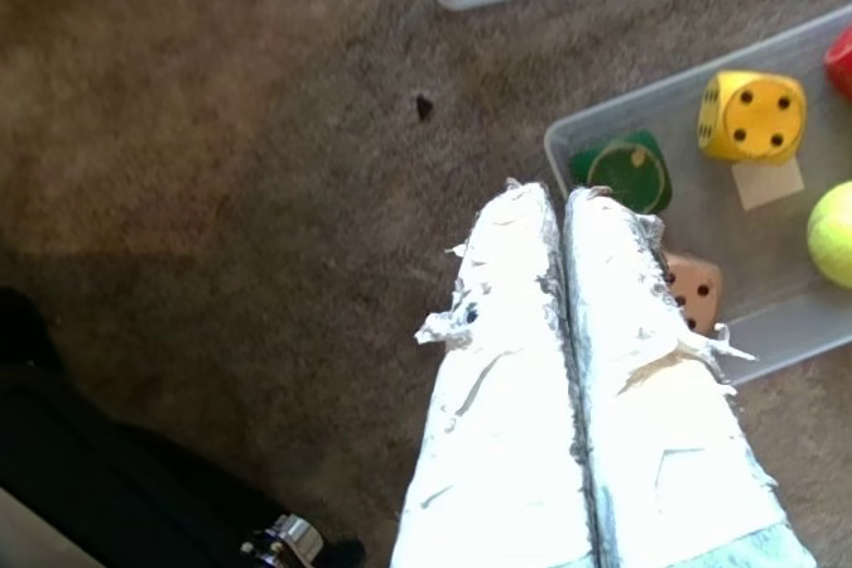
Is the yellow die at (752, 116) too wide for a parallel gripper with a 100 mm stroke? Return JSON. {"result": false}
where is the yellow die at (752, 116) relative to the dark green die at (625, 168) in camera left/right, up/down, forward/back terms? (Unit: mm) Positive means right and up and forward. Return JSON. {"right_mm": 73, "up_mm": 30, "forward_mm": -6}
